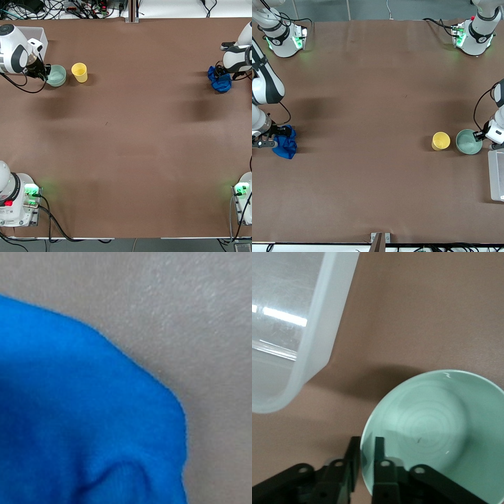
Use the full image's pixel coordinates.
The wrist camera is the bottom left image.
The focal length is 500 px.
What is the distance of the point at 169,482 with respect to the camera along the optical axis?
0.159m

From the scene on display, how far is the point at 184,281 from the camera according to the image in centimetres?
17.5

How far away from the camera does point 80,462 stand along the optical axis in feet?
0.506

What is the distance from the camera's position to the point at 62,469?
0.154 metres

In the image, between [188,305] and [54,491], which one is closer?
[54,491]

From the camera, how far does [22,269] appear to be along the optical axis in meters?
0.170

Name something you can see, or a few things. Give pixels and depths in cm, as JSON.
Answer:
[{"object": "wad", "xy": [32, 484], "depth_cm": 15.2}]

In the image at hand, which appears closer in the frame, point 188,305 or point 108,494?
point 108,494

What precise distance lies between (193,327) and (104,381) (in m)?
0.040

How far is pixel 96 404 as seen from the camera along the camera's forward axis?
157 mm

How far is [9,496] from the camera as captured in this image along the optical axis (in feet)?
0.491

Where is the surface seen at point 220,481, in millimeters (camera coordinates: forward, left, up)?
(182, -34, -38)

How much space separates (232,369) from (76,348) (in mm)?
57

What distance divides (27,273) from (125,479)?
0.076 m

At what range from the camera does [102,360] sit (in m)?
0.159

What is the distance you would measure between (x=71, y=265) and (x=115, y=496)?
79 mm

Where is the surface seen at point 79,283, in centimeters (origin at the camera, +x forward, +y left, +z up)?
(17.2, 1.6, 3.2)
